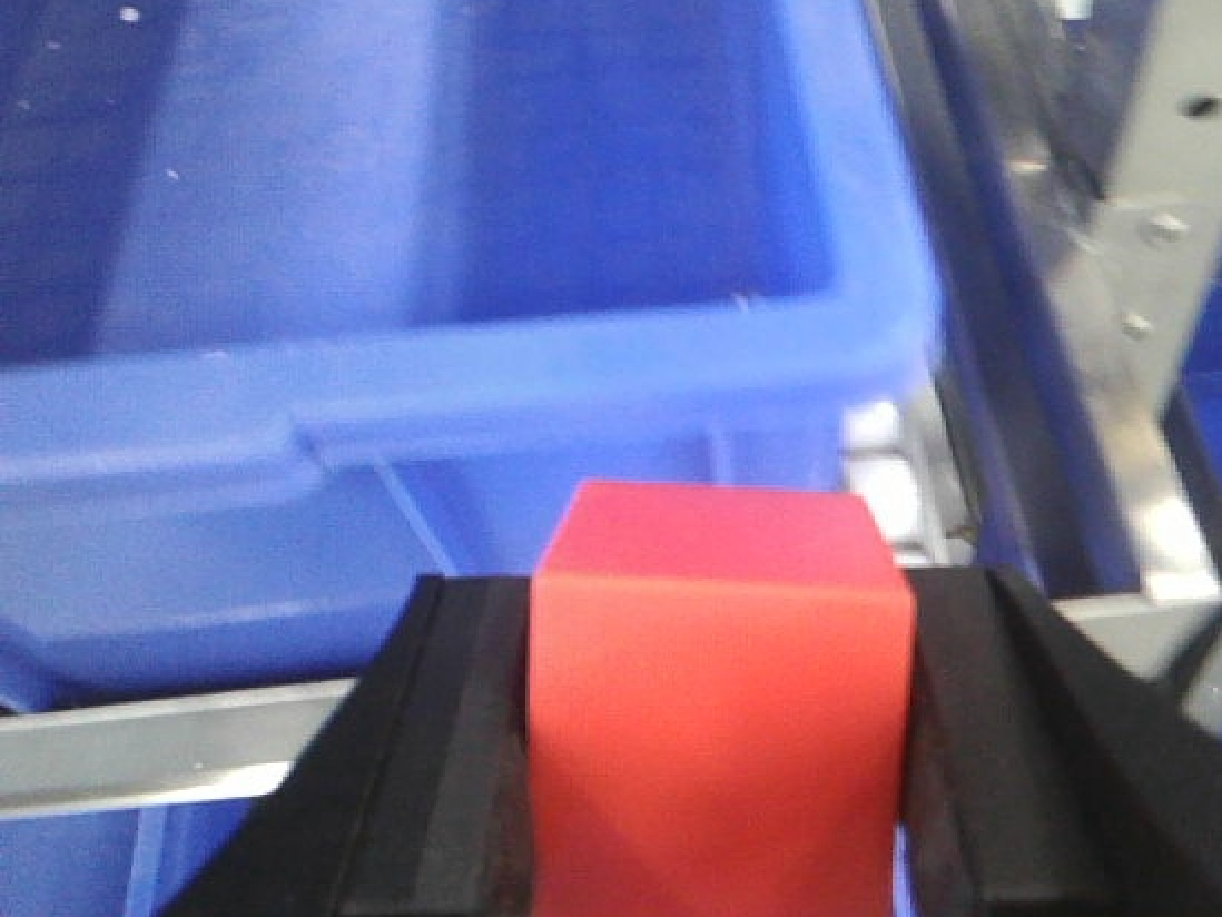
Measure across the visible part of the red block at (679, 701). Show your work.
Physical size: about 3.2 cm
Edges: (530, 701), (907, 701)
Apparent size = 907 - 530 = 377 px
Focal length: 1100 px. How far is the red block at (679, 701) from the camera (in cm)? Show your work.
Depth = focal length * physical size / apparent size = 1100 * 3.2 / 377 = 9.3 cm
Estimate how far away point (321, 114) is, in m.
0.48
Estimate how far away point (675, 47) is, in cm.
49.7
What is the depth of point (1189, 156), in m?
0.38
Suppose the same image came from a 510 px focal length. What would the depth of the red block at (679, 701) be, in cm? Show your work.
Depth = focal length * physical size / apparent size = 510 * 3.2 / 377 = 4.3 cm
